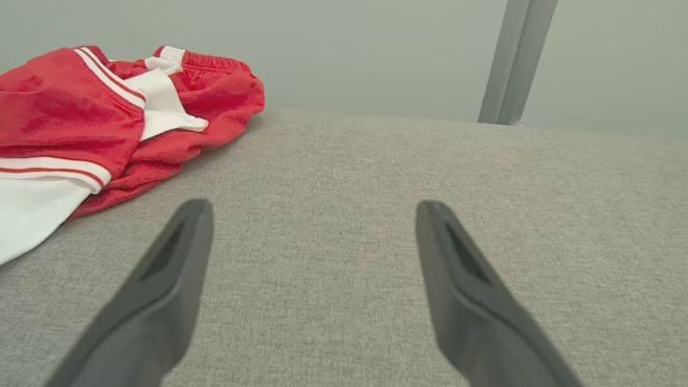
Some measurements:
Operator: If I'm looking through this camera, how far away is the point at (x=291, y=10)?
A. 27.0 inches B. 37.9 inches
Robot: A.
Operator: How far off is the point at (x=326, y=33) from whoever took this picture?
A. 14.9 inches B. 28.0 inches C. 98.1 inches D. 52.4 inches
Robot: B.
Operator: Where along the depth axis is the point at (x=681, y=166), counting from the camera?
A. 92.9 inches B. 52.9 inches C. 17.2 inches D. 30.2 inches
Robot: C.
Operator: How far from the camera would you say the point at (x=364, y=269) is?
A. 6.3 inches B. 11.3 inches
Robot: B.
